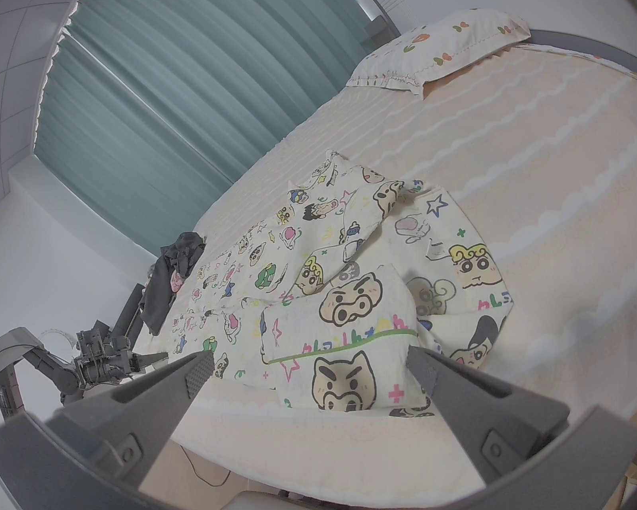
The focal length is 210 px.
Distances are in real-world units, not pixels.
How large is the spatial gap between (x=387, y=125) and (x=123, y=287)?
2.89m

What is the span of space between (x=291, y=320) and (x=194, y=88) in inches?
71.43

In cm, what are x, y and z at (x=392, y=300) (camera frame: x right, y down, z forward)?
(4.6, 2.8, 12.2)

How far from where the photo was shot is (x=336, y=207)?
12.20 inches

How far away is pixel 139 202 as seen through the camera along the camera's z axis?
5.379 feet

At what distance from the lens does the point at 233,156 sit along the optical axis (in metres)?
1.50

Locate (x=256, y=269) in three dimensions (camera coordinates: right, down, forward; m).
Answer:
(-0.112, 0.027, 0.361)

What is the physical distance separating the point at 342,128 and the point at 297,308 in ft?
1.79

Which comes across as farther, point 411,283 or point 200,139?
point 200,139

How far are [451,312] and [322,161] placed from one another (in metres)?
0.44

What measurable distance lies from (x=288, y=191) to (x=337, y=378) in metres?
0.36

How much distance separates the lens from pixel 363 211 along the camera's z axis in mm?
229

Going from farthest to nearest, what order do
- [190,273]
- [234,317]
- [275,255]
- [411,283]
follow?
[190,273] → [275,255] → [234,317] → [411,283]

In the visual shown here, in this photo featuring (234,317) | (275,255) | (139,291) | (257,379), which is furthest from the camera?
(139,291)

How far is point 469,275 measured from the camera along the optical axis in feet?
0.44

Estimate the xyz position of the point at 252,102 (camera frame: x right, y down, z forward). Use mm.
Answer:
(-466, -1117, 1236)

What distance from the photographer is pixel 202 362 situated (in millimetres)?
78

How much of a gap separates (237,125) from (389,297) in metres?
1.72

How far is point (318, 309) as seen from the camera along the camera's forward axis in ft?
0.51

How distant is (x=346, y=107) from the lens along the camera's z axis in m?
0.66

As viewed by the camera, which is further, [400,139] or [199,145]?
[199,145]

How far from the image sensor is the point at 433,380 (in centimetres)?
6.9

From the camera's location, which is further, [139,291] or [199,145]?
[139,291]
